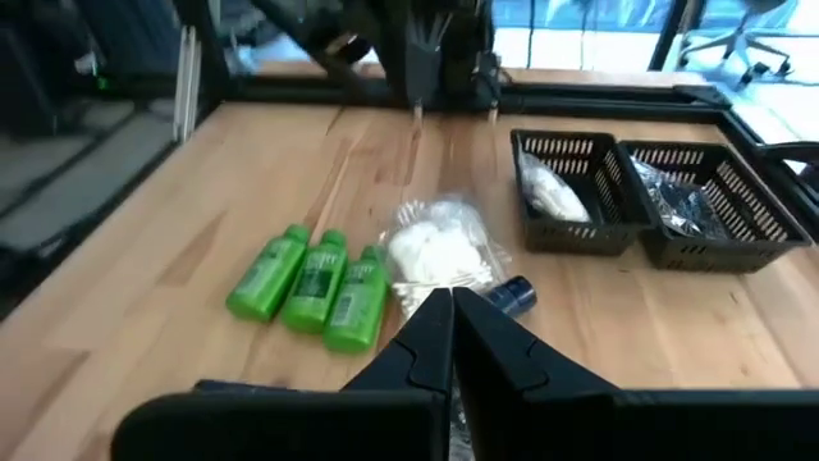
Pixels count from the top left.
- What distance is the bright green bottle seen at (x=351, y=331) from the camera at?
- About 12.0 in.
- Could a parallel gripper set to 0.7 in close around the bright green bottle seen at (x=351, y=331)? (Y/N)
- N.
